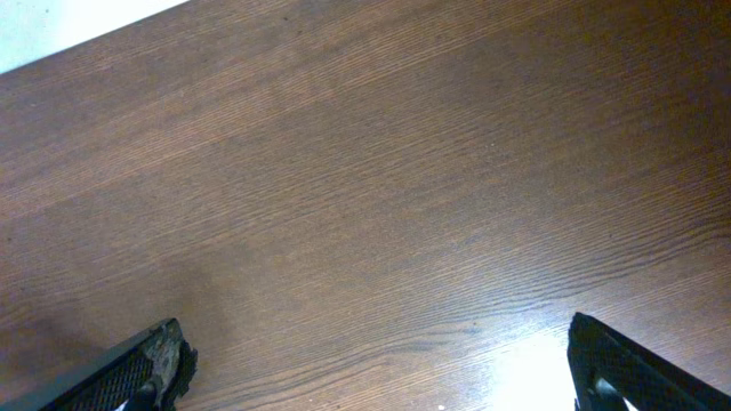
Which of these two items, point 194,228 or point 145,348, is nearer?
point 145,348

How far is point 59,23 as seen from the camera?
1.239 feet

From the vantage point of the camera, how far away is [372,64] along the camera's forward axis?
1.248 feet

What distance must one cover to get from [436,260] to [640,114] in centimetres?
25.3

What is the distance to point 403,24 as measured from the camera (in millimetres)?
381

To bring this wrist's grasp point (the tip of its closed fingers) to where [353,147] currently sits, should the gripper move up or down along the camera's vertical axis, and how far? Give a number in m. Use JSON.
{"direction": "up", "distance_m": 0.092}

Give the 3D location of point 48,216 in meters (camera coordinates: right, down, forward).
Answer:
(-0.332, 0.013, 0.388)

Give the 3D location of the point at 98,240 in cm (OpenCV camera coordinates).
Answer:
(-27.6, 3.8, 38.5)

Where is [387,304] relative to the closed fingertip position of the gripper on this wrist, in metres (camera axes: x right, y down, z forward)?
(0.026, 0.066, 0.278)

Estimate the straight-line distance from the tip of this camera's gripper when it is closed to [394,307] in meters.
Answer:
0.288

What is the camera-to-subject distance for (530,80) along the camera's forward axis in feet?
1.229

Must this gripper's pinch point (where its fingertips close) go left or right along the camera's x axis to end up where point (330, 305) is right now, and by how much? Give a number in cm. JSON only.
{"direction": "left", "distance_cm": 3.2}

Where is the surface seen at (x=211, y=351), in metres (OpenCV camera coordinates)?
(-0.154, 0.151, 0.377)

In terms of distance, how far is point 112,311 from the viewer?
0.382m

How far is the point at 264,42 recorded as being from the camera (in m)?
0.386

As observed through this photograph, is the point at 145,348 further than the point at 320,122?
No

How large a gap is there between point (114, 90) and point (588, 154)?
19.55 inches

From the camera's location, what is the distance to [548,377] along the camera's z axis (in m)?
0.367

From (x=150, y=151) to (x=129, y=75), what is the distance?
8.5 centimetres

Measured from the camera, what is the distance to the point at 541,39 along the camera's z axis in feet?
1.232

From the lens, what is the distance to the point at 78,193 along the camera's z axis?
1.272ft

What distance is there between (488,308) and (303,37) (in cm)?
33.6

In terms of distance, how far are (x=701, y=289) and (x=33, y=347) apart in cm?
68.3

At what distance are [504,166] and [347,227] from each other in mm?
170
